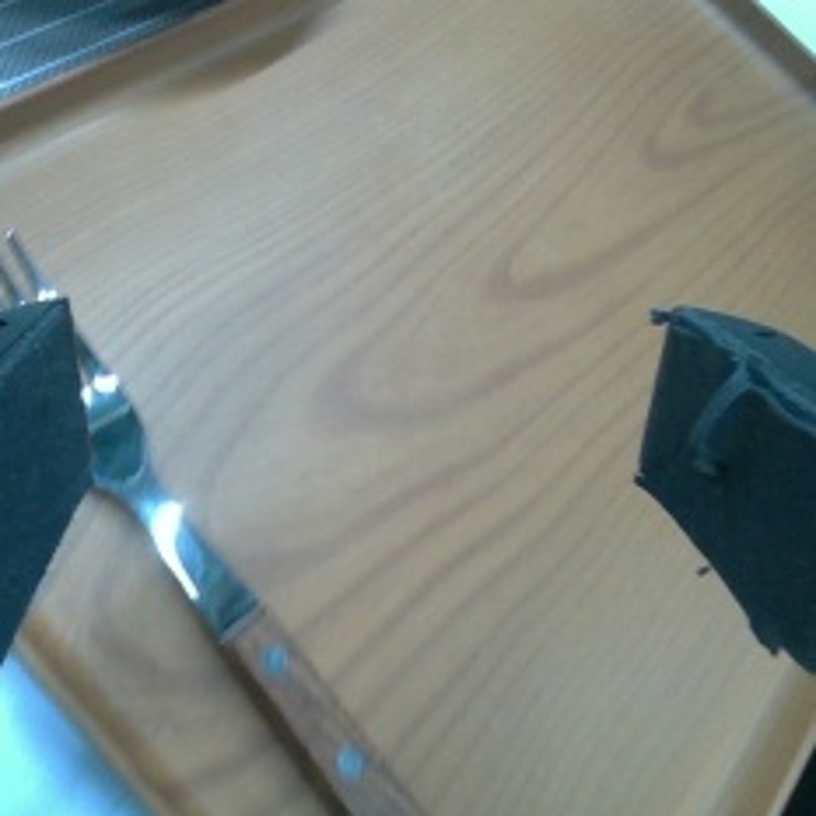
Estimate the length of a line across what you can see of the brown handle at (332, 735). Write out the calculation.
True size ≈ 1.2 cm
Opposite edges: (307, 755), (352, 721)
Size in the image = √((352 - 307)² + (755 - 721)²) = 56 px
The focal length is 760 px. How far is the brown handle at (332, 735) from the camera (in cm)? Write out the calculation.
Depth = focal length · true size / size in the image = 760 · 1.2 / 56 = 16.3 cm
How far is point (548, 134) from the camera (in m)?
0.268
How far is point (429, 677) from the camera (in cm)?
18.3
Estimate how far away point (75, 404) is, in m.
0.101
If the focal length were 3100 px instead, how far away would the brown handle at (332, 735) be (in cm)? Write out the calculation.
Depth = focal length · true size / size in the image = 3100 · 1.2 / 56 = 66.4 cm
